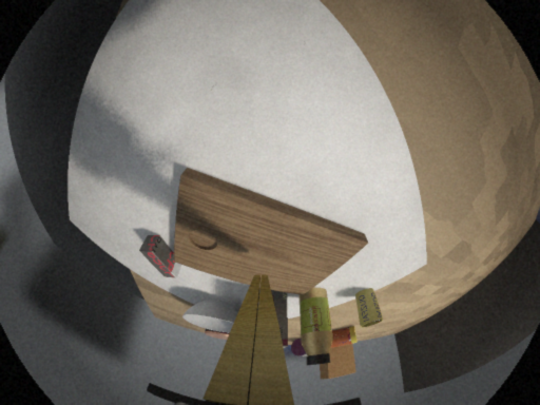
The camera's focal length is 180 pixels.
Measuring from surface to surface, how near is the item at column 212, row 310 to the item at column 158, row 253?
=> around 0.087 meters
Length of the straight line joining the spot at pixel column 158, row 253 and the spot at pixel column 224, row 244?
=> around 0.079 meters
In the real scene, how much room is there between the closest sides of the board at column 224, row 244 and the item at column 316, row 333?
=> around 0.009 meters
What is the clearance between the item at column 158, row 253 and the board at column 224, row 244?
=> around 0.004 meters
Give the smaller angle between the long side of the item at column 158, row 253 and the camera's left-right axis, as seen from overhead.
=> around 80°
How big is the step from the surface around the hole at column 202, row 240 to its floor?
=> around 0.003 meters
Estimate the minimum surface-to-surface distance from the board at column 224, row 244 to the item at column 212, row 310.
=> around 0.090 meters
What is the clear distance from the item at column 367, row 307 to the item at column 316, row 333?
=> around 0.056 meters
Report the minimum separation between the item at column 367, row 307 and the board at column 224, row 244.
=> around 0.104 meters
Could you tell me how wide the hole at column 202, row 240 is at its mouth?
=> around 0.027 meters
